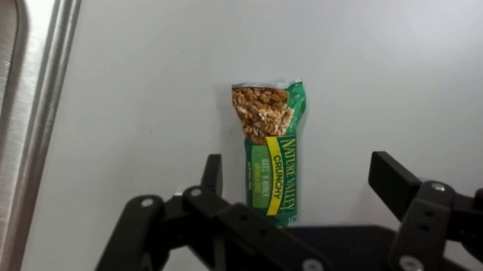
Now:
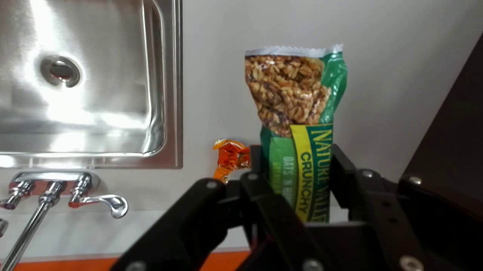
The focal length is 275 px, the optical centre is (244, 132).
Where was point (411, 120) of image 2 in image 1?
out of view
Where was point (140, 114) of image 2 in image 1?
out of view
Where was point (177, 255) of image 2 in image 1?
on the gripper
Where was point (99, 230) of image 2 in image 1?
out of view
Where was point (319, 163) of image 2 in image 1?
moved
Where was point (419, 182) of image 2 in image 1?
on the gripper
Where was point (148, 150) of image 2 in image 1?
out of view
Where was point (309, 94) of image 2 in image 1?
moved
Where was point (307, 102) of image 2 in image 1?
moved
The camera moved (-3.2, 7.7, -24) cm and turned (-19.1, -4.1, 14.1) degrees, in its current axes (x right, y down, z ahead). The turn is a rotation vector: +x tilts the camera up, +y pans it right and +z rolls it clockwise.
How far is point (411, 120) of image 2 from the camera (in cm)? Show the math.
Same point in image 1: out of view, so can't triangulate
Depth ≈ 58.3 cm
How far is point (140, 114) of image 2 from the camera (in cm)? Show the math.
Same point in image 1: out of view, so can't triangulate
Depth ≈ 59.9 cm
